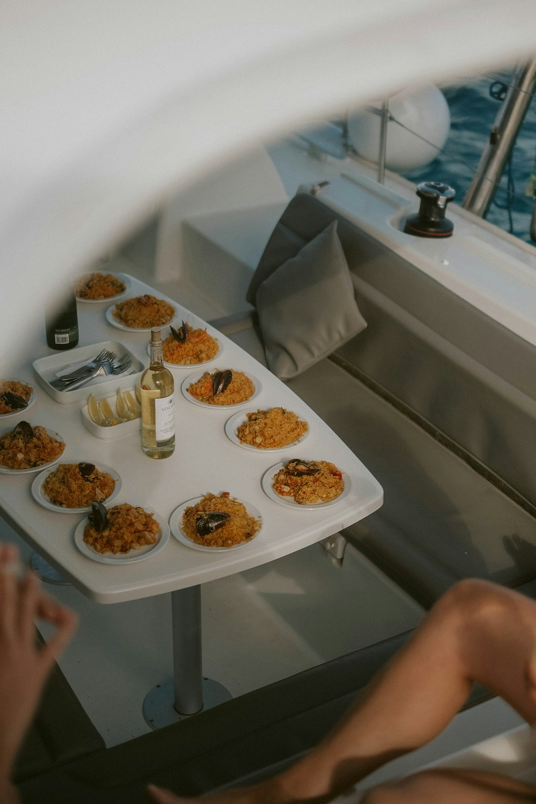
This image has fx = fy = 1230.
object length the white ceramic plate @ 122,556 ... 16 centimeters
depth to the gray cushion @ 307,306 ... 326 centimeters
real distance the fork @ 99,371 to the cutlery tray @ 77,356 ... 9 centimeters
